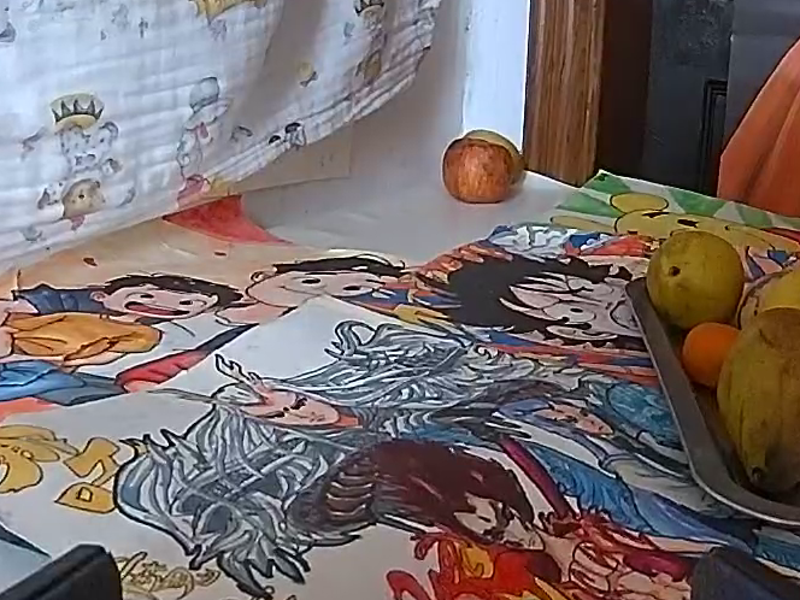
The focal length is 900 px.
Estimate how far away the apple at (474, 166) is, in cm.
81.1
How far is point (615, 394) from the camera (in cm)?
36.3
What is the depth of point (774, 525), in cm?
26.1
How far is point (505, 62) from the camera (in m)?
0.872
